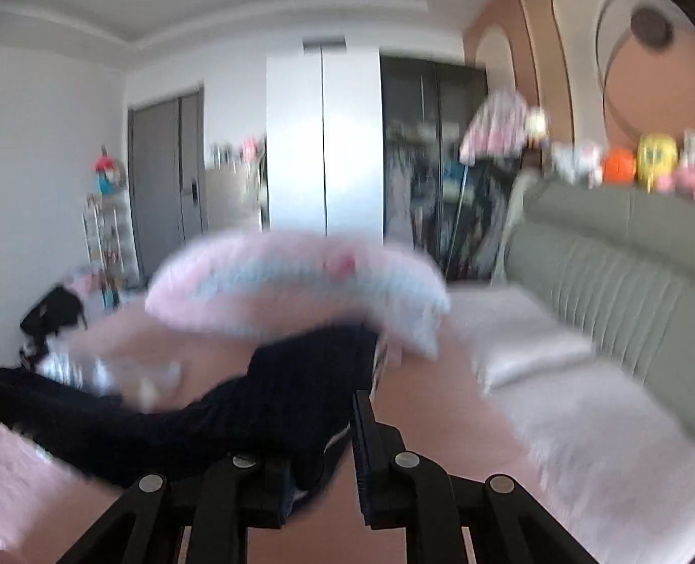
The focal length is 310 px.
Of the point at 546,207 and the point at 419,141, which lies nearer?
the point at 546,207

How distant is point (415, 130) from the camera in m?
1.978

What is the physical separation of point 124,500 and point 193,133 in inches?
115.26

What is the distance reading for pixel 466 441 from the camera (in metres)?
0.550

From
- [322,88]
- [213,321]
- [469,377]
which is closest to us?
[469,377]

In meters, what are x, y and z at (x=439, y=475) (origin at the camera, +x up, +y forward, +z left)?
(-0.048, 0.065, -0.024)

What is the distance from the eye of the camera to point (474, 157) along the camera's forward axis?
6.035 ft

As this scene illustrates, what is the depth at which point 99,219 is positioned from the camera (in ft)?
6.825

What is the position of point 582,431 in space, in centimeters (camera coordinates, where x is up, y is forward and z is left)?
(-29.0, 45.4, -49.8)

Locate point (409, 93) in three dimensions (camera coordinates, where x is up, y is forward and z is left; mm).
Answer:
(1347, 1891, -446)

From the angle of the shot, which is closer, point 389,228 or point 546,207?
point 546,207

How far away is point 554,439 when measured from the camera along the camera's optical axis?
470mm

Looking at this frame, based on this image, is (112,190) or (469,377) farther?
(112,190)

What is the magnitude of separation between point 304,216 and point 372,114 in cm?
86.4

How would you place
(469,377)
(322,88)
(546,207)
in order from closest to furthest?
(469,377), (546,207), (322,88)

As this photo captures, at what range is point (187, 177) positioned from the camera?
240.9 centimetres

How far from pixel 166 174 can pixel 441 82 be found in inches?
95.49

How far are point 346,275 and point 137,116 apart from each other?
2914 mm

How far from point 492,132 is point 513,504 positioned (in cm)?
199.7

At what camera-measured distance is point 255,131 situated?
221.2 cm

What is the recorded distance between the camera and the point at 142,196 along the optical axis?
2453 millimetres

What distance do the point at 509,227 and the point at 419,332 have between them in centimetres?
95.0

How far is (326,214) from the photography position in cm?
210.2
